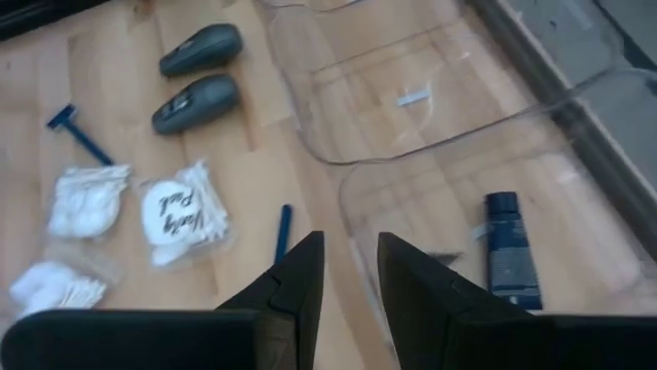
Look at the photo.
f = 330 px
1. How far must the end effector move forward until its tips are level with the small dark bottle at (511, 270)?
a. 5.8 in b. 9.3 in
a.
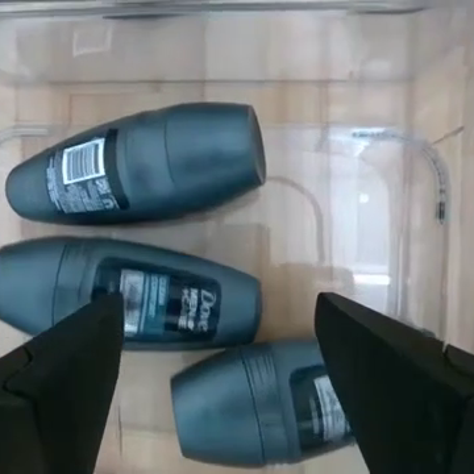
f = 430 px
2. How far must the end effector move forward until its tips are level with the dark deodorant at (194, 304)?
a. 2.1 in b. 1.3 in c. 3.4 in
a.
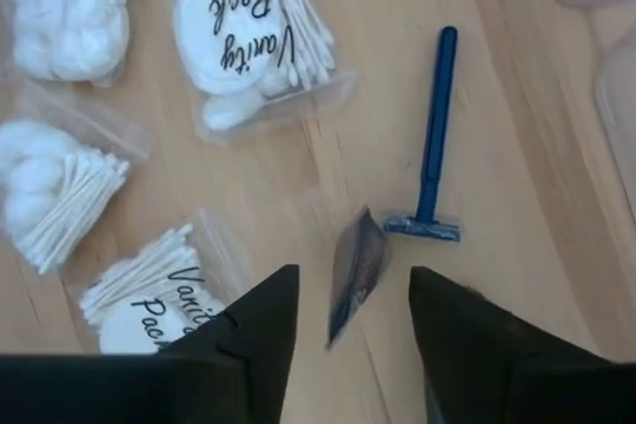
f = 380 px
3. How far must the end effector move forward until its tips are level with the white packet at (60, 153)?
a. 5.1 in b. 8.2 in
a.
